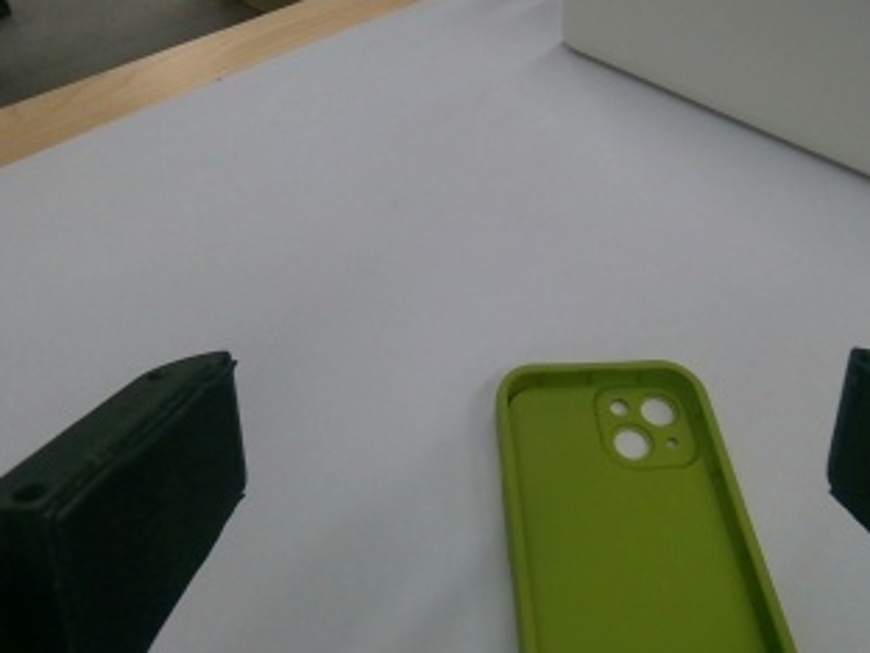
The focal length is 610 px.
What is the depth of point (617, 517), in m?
0.20
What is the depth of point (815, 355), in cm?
24.5
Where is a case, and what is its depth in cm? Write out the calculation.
Position in the image: (634, 545)
Edge pixels: (509, 531), (745, 509)
Span in pixels = √((745 − 509)² + (531 − 509)²) = 237 px
True span ≈ 7.6 cm
Depth = focal length × true span / span in pixels = 610 × 7.6 / 237 = 19.6 cm
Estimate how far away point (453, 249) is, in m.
0.28
